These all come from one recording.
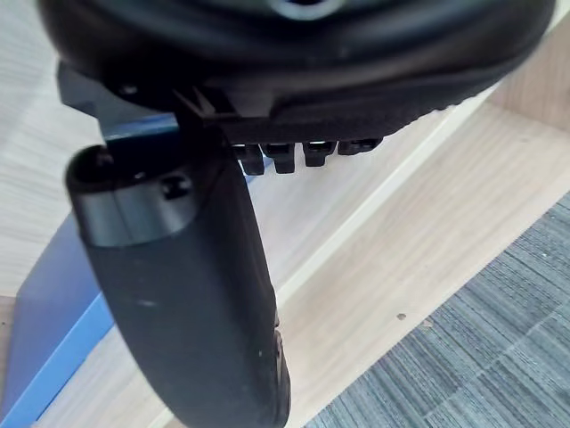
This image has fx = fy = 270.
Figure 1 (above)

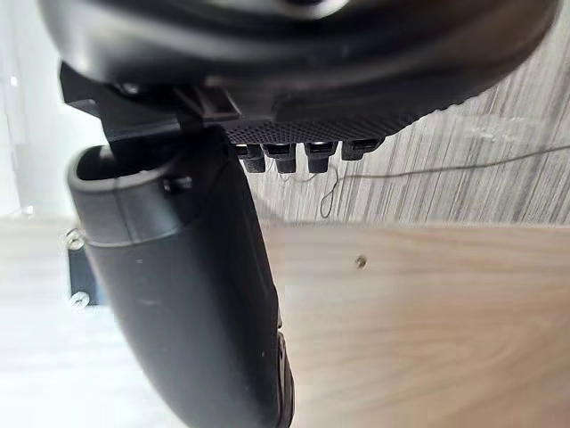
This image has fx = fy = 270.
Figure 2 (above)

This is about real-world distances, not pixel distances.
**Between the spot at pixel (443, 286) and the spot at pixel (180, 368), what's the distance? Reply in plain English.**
The spot at pixel (443, 286) and the spot at pixel (180, 368) sit about 0.201m from each other.

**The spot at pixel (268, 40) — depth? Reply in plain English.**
The estimated depth of the spot at pixel (268, 40) from the camera is 0.040m.

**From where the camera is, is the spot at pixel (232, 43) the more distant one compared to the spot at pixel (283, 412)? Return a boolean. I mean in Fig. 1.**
False

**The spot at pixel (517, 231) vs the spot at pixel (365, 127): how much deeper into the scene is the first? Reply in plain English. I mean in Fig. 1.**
Relative to the camera, the spot at pixel (517, 231) is deeper than the spot at pixel (365, 127) by 0.378m.

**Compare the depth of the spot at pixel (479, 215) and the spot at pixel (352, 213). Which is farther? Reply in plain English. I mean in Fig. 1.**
In terms of distance to the camera, between the spot at pixel (479, 215) and the spot at pixel (352, 213) the larger belongs to the spot at pixel (479, 215).

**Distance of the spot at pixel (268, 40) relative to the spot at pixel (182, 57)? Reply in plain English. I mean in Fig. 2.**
From the spot at pixel (182, 57) to the spot at pixel (268, 40) it is 0.014m.

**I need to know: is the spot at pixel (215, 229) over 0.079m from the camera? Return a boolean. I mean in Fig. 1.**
False

